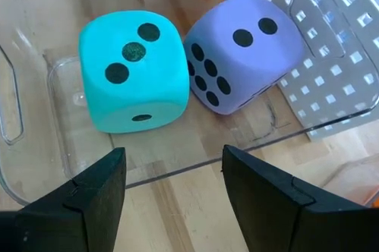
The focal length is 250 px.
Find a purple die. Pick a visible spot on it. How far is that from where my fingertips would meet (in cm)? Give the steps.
Where the fingertips would meet: pixel (180, 161), depth: about 10.9 cm
Purple die: pixel (241, 52), depth: about 19.6 cm
Forward = object depth - fingertip depth = 19.6 - 10.9 = 8.7 cm
Right of the fingertips: about 5.6 cm
Down from the fingertips: about -7.1 cm
Distance = sqrt(forward^2 + right^2 + down^2) = sqrt(8.7^2 + 5.6^2 + (-7.1)^2) = 12.5 cm
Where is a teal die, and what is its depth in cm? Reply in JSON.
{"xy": [134, 70], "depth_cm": 18.1}
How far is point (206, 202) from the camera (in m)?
0.237
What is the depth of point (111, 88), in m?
0.175
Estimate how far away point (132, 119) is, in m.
0.208
